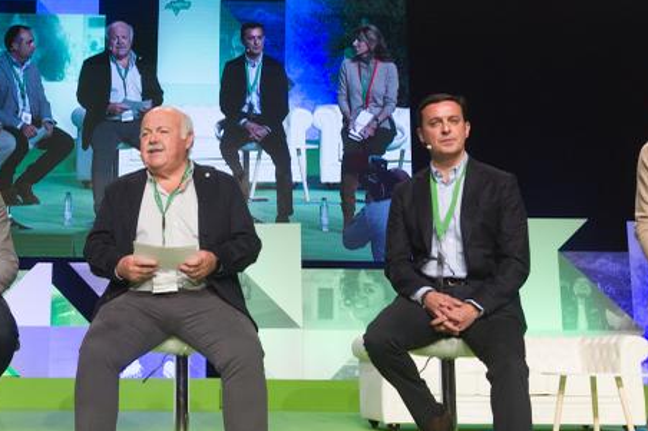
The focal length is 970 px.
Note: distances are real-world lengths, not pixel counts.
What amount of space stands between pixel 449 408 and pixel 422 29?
731 centimetres

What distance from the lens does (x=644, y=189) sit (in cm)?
303

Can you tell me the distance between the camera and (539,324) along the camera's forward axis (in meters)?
9.83

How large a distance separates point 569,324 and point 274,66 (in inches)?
149

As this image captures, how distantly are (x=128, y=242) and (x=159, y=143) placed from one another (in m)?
0.38

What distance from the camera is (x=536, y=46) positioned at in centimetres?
1047

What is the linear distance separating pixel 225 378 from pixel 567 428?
5.05m

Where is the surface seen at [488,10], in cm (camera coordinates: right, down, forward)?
(169, -215, 1042)

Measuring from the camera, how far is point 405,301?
354 cm

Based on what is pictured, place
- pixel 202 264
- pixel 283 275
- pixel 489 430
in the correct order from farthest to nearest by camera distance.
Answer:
1. pixel 283 275
2. pixel 489 430
3. pixel 202 264

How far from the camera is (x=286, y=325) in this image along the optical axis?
9.05 metres

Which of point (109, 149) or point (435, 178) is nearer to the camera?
point (435, 178)

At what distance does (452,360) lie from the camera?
3503 millimetres

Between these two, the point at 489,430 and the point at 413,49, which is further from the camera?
the point at 413,49

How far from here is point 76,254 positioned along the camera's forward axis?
9107 millimetres

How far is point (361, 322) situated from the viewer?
9417 mm

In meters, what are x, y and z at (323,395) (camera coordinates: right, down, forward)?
(-0.02, 1.59, 8.77)

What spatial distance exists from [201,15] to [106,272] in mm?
6673

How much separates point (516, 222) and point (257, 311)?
5651mm

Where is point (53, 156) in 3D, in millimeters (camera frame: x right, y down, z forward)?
(-2623, -567, 9211)

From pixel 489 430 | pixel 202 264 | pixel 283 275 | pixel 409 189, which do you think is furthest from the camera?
pixel 283 275

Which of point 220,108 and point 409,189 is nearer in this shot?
point 409,189

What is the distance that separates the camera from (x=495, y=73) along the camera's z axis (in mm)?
10341
